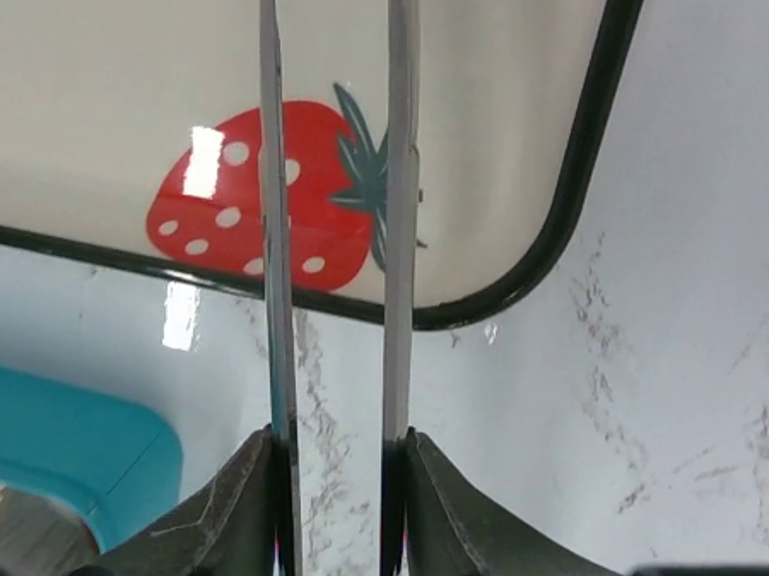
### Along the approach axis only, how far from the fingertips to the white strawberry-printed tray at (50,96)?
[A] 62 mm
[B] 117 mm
[B] 117 mm

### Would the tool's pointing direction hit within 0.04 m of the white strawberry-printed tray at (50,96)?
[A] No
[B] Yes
[A] No

